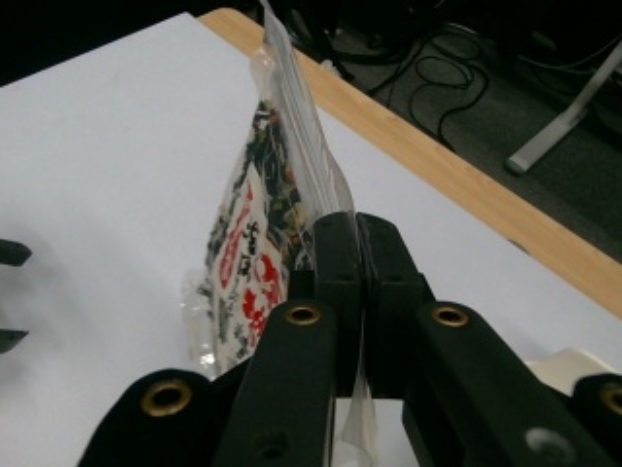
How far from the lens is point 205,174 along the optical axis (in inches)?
17.20

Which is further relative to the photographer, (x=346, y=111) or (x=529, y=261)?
(x=346, y=111)

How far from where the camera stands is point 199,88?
504 millimetres

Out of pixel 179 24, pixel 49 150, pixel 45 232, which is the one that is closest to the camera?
pixel 45 232

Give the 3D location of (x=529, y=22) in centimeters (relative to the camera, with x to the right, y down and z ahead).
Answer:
(73.4, -70.8, 140.1)

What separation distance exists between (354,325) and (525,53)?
1944mm

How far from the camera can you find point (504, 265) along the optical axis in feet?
1.335

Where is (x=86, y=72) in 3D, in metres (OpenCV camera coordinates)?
(-0.266, -0.190, 0.500)

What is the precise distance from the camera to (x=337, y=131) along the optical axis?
0.485m

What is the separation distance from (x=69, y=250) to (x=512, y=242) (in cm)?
43.5

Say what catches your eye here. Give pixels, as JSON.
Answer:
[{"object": "bag", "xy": [261, 234]}]

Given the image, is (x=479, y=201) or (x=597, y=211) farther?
(x=597, y=211)

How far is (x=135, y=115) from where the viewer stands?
472 mm

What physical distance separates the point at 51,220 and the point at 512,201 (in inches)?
18.79

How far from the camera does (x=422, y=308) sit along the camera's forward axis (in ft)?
0.243

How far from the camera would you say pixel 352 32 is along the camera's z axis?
5.378 feet

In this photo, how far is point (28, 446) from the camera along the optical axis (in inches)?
11.69

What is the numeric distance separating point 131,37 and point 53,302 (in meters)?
0.362
